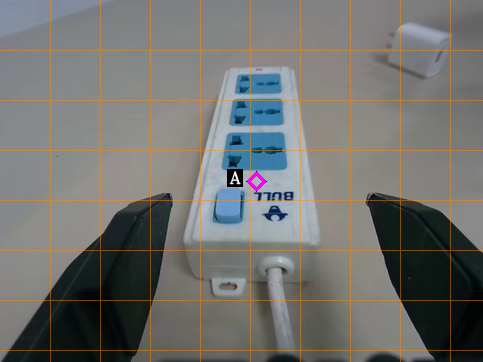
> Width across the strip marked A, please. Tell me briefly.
Around 5.5 cm across.
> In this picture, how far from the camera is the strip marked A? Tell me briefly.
Estimated at 14.2 cm.
